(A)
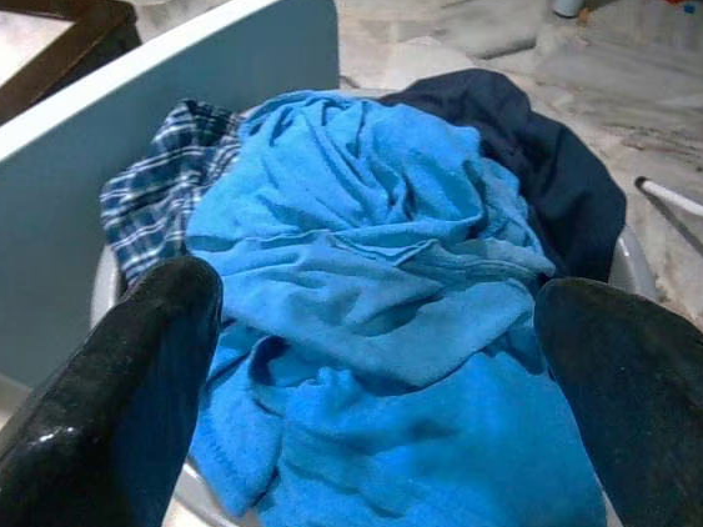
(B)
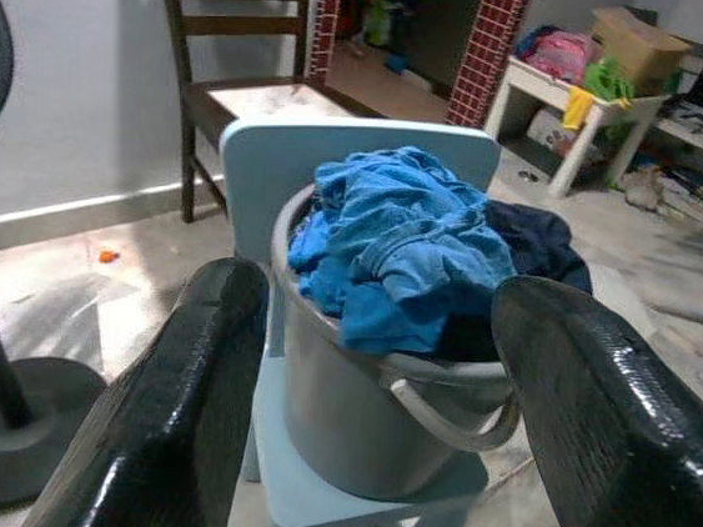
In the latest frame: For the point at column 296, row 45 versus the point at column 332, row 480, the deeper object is the point at column 296, row 45.
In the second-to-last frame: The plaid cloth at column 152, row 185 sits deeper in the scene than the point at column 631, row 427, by 23.9 cm.
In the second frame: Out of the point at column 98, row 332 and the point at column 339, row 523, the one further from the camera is the point at column 98, row 332.
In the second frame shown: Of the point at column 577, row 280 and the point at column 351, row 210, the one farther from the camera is the point at column 577, row 280.
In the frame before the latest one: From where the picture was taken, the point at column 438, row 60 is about 147.1 cm away.
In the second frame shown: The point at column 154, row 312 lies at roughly 118.2 cm from the camera.
